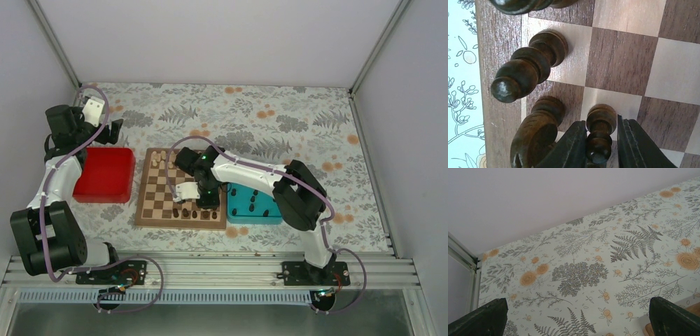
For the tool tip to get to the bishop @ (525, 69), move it 26mm left, 41mm up and 15mm back.
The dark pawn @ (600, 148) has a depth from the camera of 82mm.
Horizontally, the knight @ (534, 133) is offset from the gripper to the left.
